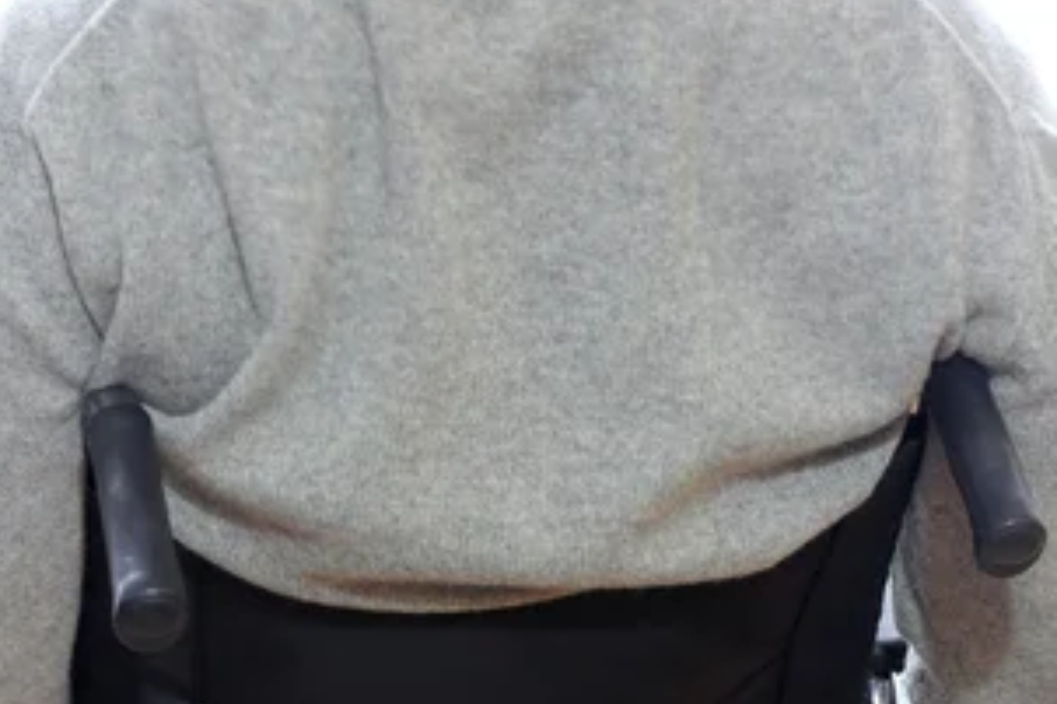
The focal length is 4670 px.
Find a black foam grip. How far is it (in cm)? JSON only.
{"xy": [134, 523], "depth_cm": 217.8}
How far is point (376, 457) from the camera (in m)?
2.214
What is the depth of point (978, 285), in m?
2.246
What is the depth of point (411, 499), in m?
2.225
